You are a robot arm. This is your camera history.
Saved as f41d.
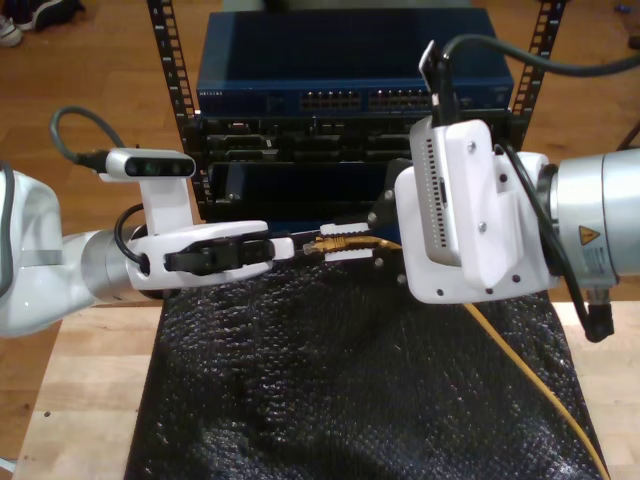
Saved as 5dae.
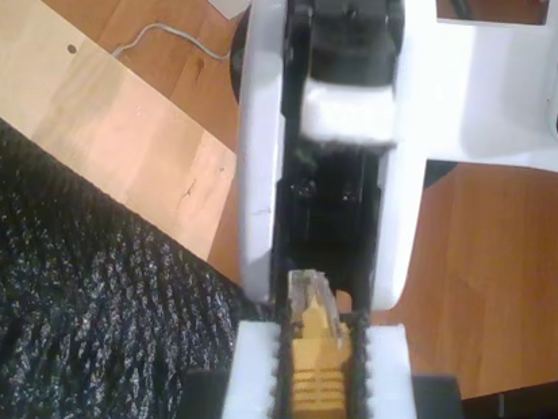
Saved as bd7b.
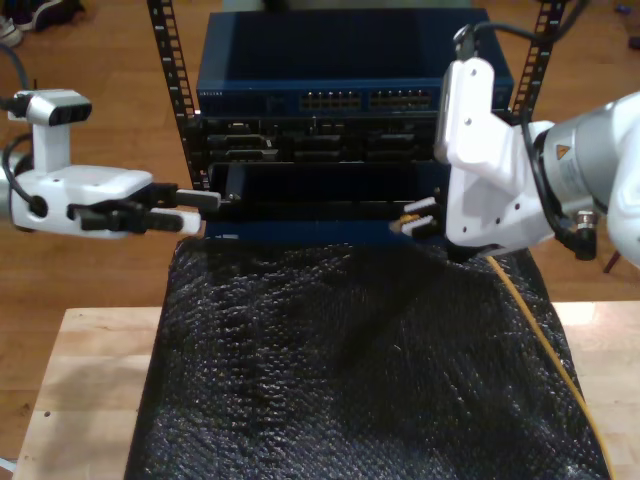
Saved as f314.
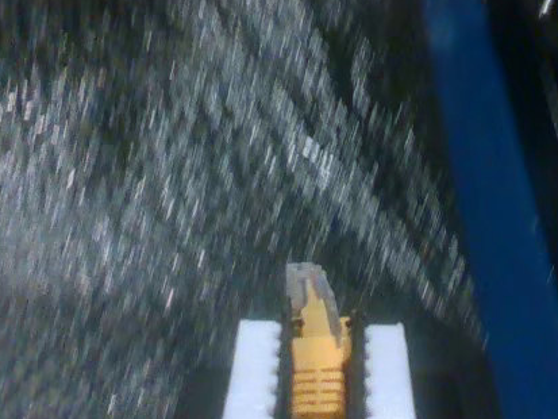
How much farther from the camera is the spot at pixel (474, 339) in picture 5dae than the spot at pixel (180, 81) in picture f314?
1.84m.
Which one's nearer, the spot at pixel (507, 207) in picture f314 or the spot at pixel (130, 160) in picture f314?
The spot at pixel (130, 160) in picture f314.
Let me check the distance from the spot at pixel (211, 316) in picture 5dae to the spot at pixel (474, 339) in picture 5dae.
Roughly 1.82m.
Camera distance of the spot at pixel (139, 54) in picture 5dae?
Roughly 1.79m.
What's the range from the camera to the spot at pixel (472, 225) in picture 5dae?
Roughly 2.43m.
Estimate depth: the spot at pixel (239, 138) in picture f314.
Roughly 0.43m.
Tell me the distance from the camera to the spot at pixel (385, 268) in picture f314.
Roughly 0.43m.
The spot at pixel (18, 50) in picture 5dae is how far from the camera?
Roughly 0.64m.
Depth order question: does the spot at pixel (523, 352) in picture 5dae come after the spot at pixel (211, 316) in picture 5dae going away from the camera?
Yes.
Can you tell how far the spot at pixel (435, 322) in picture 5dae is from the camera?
Roughly 2.16m.
